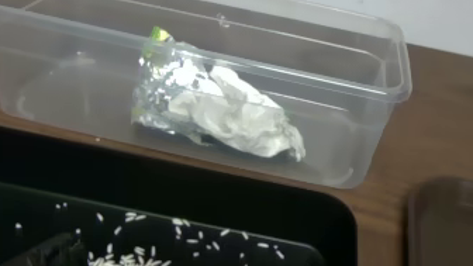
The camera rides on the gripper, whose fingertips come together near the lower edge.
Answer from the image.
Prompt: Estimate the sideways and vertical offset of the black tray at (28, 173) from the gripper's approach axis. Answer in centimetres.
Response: Shift 17.5 centimetres left and 10.2 centimetres down.

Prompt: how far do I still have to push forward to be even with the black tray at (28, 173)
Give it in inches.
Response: About 6.8 inches, forward only.

